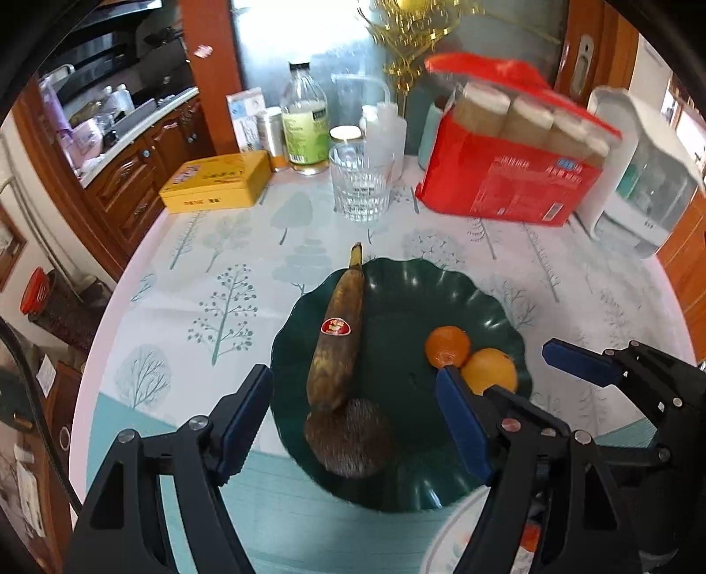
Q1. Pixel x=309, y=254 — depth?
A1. 12.7 inches.

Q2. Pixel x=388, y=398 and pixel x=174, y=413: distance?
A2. That's roughly 8.5 inches.

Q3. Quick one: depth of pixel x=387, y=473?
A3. Maybe 7.4 inches.

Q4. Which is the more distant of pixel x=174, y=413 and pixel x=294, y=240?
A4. Farther: pixel x=294, y=240

